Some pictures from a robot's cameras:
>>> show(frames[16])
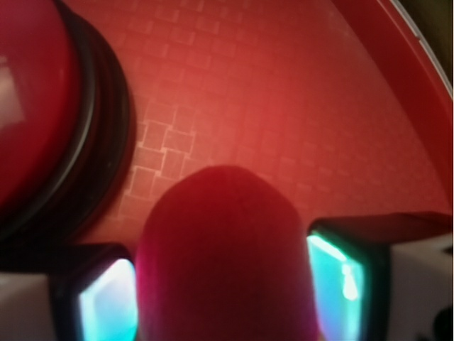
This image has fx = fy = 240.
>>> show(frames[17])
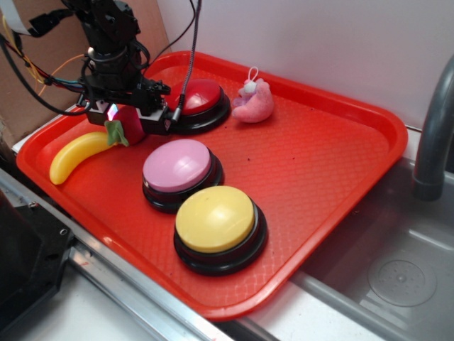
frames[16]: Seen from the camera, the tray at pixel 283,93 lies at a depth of 94 mm.
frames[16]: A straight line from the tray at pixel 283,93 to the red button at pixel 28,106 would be 84 mm long.
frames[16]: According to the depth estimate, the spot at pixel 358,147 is 96 mm from the camera.
